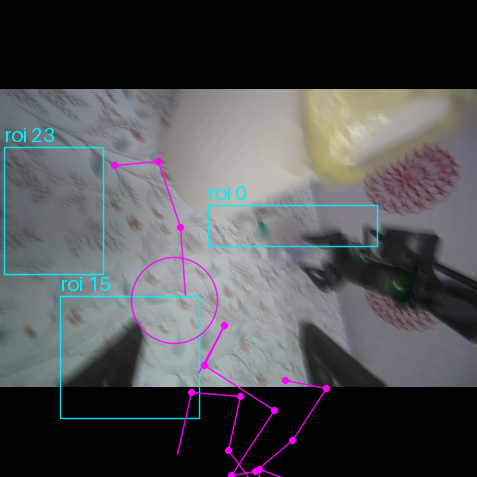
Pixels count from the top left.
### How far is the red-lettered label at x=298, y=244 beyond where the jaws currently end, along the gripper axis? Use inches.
12.4

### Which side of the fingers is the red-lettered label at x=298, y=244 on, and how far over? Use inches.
7.7 to the right

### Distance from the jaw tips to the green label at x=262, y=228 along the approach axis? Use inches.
10.9

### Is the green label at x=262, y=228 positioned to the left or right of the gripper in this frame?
right

